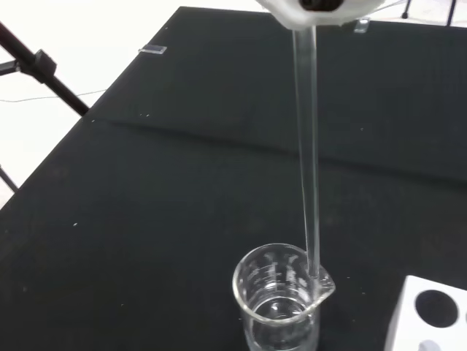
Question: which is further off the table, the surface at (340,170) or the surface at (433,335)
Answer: surface at (433,335)

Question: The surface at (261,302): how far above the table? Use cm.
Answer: 3.0

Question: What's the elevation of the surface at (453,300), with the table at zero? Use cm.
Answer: 8.8

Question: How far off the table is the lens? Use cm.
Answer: 40.6

